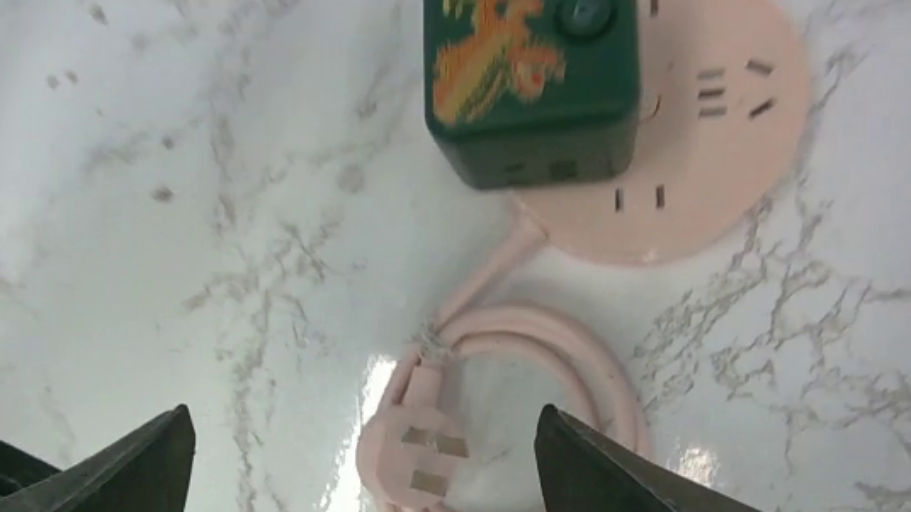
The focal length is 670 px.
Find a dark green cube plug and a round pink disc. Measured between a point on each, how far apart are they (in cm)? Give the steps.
Dark green cube plug: pixel (531, 17), depth ≈ 17.3 cm
Round pink disc: pixel (726, 87), depth ≈ 21.2 cm
Gap in the image plane ≈ 7.3 cm
Depth gap = 21.2 − 17.3 = 3.9 cm
Total distance = √(gap in the image plane² + depth gap²) = √(7.3² + 3.9²) = 8.3 cm
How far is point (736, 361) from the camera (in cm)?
23.1
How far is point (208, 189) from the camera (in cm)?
30.2
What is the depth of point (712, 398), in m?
0.233
